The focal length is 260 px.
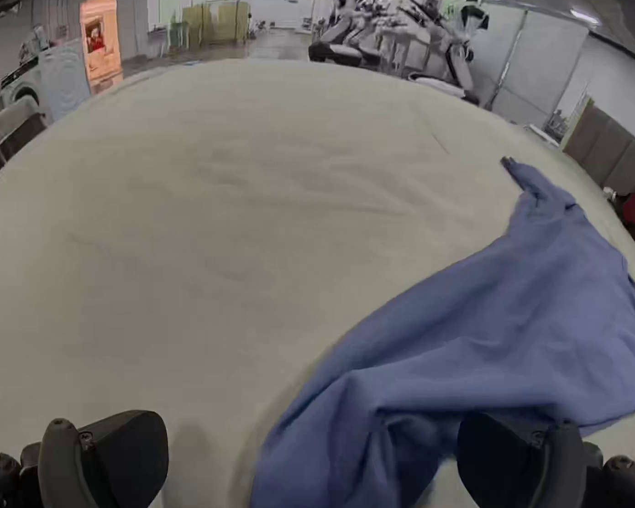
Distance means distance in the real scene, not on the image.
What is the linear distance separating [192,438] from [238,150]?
0.229 m

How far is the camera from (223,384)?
0.101 m

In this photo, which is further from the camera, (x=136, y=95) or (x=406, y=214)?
(x=136, y=95)

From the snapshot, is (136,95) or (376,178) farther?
(136,95)

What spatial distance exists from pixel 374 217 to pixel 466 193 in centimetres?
13.4

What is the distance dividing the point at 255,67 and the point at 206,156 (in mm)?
473

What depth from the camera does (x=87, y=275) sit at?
0.121 meters

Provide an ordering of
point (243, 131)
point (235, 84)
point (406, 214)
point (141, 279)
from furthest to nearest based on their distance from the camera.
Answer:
point (235, 84), point (243, 131), point (406, 214), point (141, 279)

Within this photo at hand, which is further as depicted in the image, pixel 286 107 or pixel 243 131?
pixel 286 107

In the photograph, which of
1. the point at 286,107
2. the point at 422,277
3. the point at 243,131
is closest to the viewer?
the point at 422,277

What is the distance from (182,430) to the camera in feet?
0.280

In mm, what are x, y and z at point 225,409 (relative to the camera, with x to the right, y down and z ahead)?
(-41, 67, 95)

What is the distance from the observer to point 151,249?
5.55 inches

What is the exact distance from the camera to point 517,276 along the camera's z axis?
0.168m

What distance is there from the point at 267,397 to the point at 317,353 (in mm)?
32

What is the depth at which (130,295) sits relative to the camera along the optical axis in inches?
4.69

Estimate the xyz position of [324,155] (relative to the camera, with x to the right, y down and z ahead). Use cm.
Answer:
(0.7, -9.4, 23.8)

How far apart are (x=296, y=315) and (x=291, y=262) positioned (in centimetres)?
3.4

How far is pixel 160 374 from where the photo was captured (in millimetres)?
97

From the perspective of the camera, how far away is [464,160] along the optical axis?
0.312 meters

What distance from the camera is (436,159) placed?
0.936 feet

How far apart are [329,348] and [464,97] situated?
281.0 centimetres

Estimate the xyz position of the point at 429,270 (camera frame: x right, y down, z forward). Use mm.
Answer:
(74, 10, 162)
